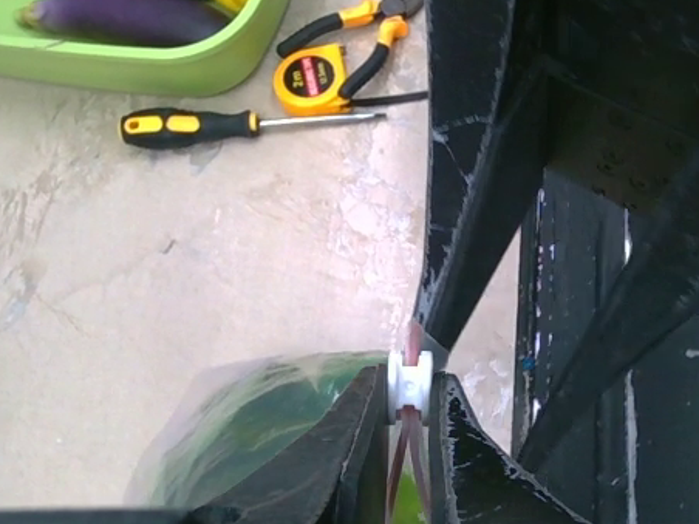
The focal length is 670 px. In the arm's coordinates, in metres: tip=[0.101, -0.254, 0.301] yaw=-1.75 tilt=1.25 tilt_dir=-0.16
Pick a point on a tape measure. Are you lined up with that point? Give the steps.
Tape measure: pixel (311, 76)
Going straight down, the gripper lands at: (458, 498)
Offset right in the picture ≈ -0.110 m
Offset up in the picture ≈ 0.308 m
Picture right, in the arm's axes = (cos(yaw), sin(yaw)) = (cos(-1.75), sin(-1.75)) = (-0.178, -0.984)
Picture up, in the arm's axes = (-sin(yaw), cos(yaw)) = (0.984, -0.178)
Move = offset right × picture right + offset up × picture up = -0.110 × (-0.178, -0.984) + 0.308 × (0.984, -0.178) = (0.323, 0.053) m
Goal = tip + move = (0.101, -0.254) + (0.323, 0.053) = (0.424, -0.201) m
Distance to move = √(0.323² + 0.053²) = 0.327 m
Lined up (within 0.02 m)? 0.327 ≥ 0.02, so no
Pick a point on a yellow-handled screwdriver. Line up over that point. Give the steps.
Yellow-handled screwdriver: pixel (155, 127)
Going straight down, the gripper lands at: (458, 498)
Offset right in the picture ≈ -0.221 m
Offset up in the picture ≈ 0.259 m
Picture right, in the arm's axes = (cos(yaw), sin(yaw)) = (cos(-1.75), sin(-1.75)) = (-0.178, -0.984)
Picture up, in the arm's axes = (-sin(yaw), cos(yaw)) = (0.984, -0.178)
Move = offset right × picture right + offset up × picture up = -0.221 × (-0.178, -0.984) + 0.259 × (0.984, -0.178) = (0.294, 0.171) m
Goal = tip + move = (0.101, -0.254) + (0.294, 0.171) = (0.395, -0.083) m
Distance to move = √(0.294² + 0.171²) = 0.340 m
Lined up already (within 0.02 m)? 0.340 ≥ 0.02, so no
